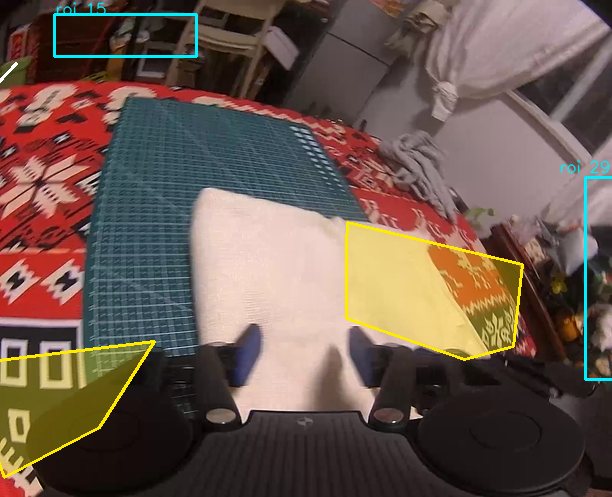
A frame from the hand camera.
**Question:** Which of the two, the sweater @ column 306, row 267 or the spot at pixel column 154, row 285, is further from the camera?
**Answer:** the sweater @ column 306, row 267

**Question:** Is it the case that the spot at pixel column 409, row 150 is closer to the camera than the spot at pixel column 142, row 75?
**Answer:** yep

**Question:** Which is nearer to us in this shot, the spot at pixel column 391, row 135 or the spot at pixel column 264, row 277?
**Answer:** the spot at pixel column 264, row 277

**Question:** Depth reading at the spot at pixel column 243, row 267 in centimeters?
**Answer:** 17.9 cm

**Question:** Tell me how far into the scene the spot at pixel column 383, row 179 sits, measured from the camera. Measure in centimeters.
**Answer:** 45.8 cm

